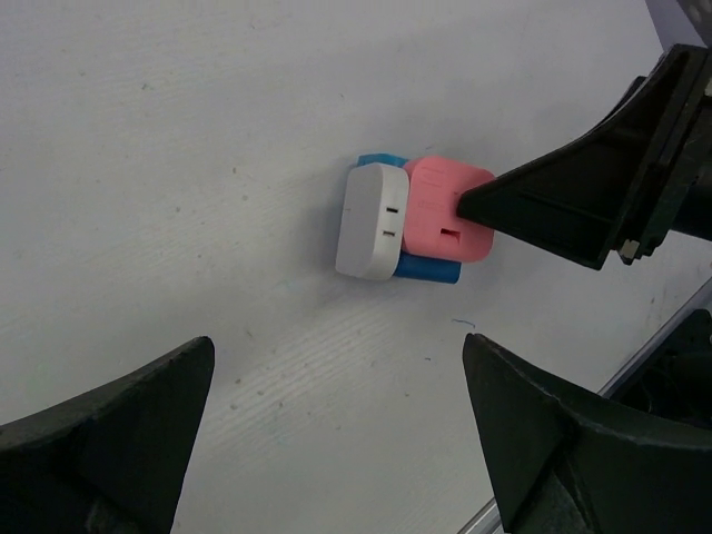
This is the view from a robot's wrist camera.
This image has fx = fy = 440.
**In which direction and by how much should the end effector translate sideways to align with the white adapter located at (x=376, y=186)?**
Laterally, the white adapter located at (x=376, y=186) lies away from the gripper tips by 0.6 inches right.

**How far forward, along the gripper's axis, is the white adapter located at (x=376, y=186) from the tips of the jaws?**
The approach depth from the fingertips to the white adapter located at (x=376, y=186) is about 4.3 inches.

